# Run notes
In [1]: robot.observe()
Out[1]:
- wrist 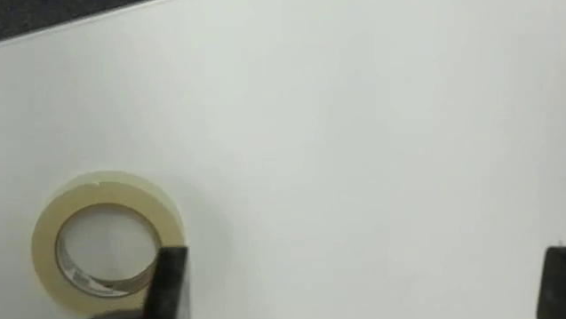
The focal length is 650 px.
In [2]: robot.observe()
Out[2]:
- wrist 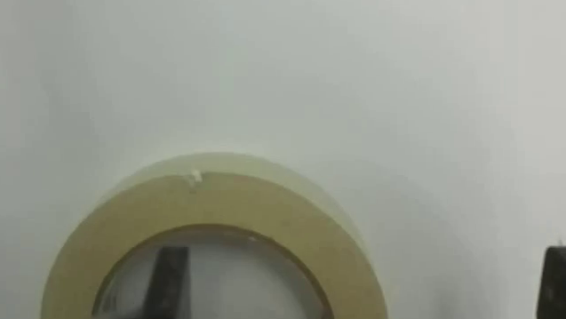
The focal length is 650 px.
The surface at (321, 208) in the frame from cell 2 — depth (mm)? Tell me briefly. 193 mm, roughly.
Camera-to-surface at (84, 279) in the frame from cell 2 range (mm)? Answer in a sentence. It's roughly 197 mm from the lens.
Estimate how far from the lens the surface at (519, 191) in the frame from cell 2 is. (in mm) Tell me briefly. Estimated at 217 mm.
